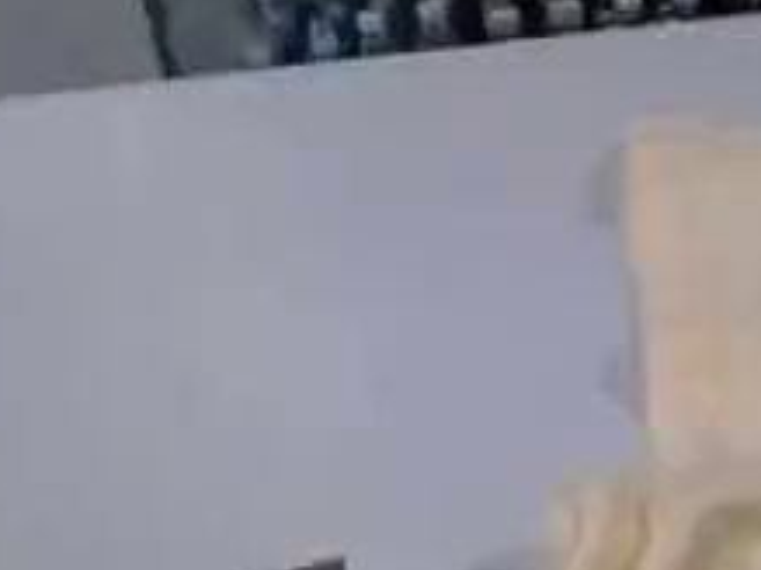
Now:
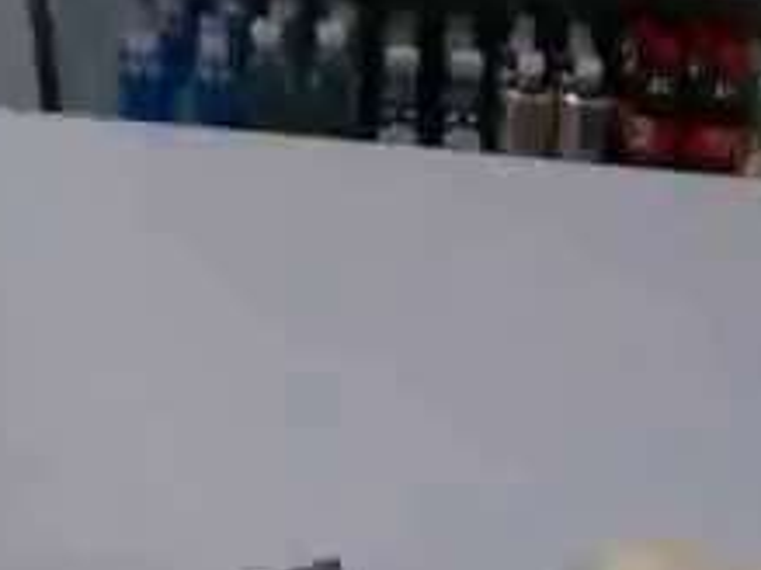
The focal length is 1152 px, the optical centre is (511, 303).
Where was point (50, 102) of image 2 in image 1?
hidden
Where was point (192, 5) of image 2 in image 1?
[300, 14]
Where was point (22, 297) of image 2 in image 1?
[180, 215]
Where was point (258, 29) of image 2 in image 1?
[362, 19]
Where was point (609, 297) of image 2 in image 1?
[716, 123]
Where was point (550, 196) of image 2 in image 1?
[648, 56]
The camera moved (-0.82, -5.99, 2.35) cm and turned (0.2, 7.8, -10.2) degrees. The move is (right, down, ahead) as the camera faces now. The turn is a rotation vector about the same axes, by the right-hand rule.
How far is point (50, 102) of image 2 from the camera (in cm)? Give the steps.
In image 1: hidden, so can't triangulate
Depth by eye ≈ 120.7 cm
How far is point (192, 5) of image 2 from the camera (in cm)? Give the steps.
In image 1: (300, 14)
Lens distortion: small
Corrected for the turn = (300, 14) rotated by (-0.2, -7.8, 10.2) degrees = (191, -39)
Parallax in y = -39 − 5 = -44 px
Pixels from centre = -39 − 303 = -342 px
Depth = (focal length × move down − pixels from centre × move ahead) / parallax = (1152 × (-5.99) − (-342) × 2.35) / (-44) = (-6900.48 − (-803.7)) / (-44) = -6096.78 / (-44) = 138.6 cm
